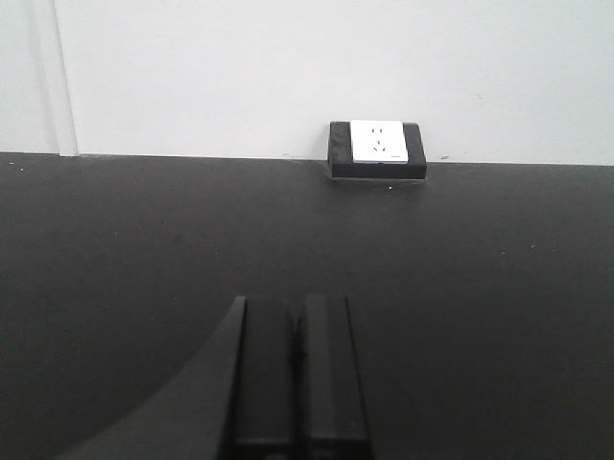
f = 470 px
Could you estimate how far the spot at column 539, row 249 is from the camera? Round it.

54 centimetres

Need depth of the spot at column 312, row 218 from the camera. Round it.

61 centimetres

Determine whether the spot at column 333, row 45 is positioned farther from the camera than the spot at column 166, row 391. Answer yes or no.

yes

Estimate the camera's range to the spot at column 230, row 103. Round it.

78 centimetres

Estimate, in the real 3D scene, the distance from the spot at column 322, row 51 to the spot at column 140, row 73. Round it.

29 centimetres

